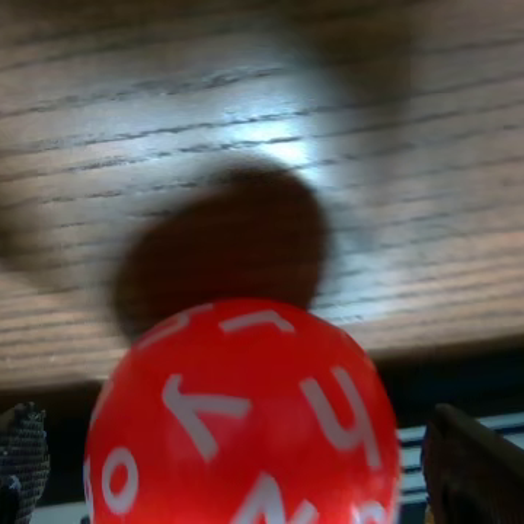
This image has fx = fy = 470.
- my fingertips and the red toy: how far apart in inches?
- 0.8 in
